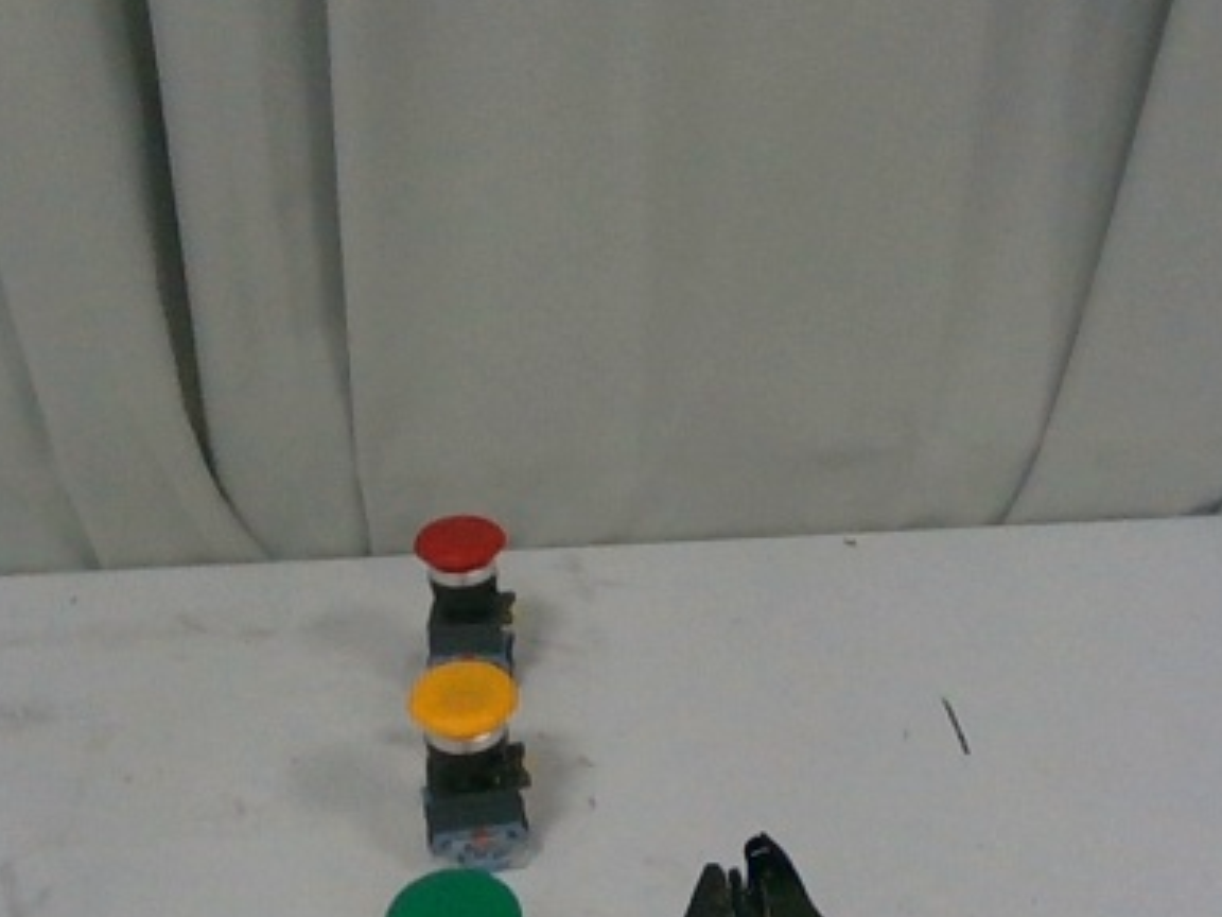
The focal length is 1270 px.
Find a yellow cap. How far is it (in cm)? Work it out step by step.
Pixel: (466, 698)
Endpoints: (408, 702), (513, 702)
Apparent size = 513 - 408 = 105 px
Physical size ≈ 3.6 cm
Distance from the camera = focal length * physical size / apparent size = 1270 * 3.6 / 105 = 43.5 cm
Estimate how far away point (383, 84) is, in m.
0.50
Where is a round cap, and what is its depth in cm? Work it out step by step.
Pixel: (456, 542)
Endpoints: (415, 546), (504, 546)
Apparent size = 504 - 415 = 89 px
Physical size ≈ 3.7 cm
Distance from the camera = focal length * physical size / apparent size = 1270 * 3.7 / 89 = 52.8 cm
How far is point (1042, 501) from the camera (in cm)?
66.0
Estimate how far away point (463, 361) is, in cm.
58.6
